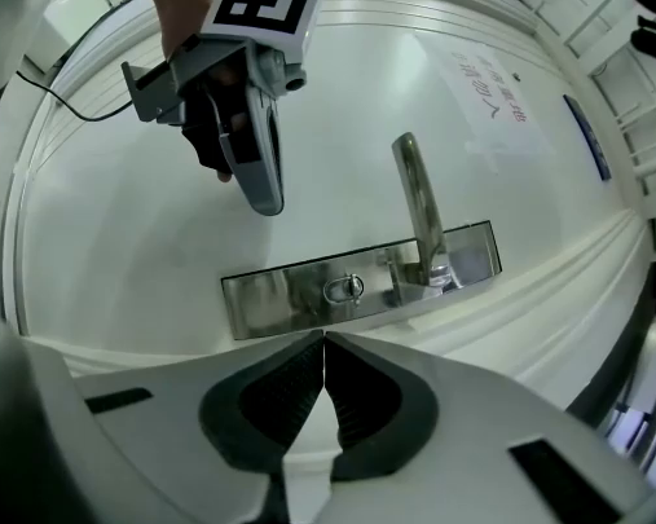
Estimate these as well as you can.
camera range to point x=475, y=207: 21.2 cm
viewer distance to point x=391, y=285: 19.4 cm
distance camera to point x=461, y=96: 21.6 cm
point x=470, y=267 depth (from camera): 20.4 cm
range to point x=287, y=104: 20.7 cm
camera depth of point x=329, y=281: 19.4 cm
